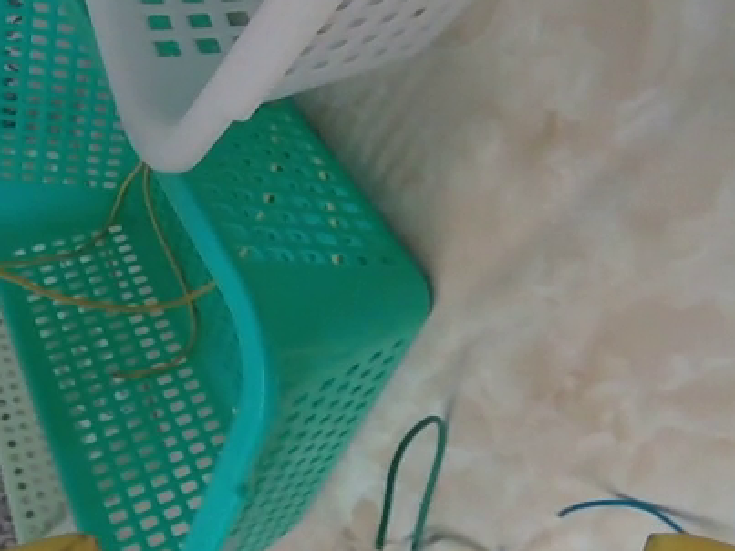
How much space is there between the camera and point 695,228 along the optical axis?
0.203 m

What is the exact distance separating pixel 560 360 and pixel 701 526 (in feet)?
0.218

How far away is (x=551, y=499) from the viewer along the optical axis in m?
0.257

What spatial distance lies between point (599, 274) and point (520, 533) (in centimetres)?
10.8

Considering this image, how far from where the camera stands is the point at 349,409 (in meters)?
0.296

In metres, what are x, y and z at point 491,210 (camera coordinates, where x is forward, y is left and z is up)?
(0.262, -0.045, 0.023)

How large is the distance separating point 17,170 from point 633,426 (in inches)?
17.23

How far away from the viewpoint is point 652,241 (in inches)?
8.42

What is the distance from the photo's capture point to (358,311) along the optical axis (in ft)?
0.826

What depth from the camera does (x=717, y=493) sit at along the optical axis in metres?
0.206

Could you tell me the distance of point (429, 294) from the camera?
290mm

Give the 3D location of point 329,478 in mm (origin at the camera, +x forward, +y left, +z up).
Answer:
(375, 20, -107)

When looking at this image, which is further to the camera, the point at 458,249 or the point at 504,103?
the point at 458,249

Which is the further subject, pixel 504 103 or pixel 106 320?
pixel 106 320

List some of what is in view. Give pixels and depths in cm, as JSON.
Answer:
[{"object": "teal basket", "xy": [316, 292], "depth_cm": 23.9}]

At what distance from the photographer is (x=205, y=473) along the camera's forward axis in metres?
0.416

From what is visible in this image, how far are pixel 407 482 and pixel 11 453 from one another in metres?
0.554

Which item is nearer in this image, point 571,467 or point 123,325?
point 571,467
